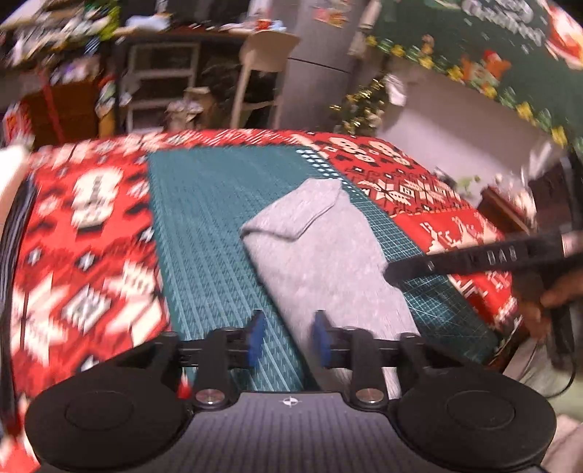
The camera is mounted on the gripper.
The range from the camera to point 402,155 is 63.5 cm.
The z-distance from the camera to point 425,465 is 3.6 cm.
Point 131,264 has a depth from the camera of 20.8 cm.
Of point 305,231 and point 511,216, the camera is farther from point 511,216.
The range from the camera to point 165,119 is 146.8 cm.
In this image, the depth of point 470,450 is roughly 3.4 cm.
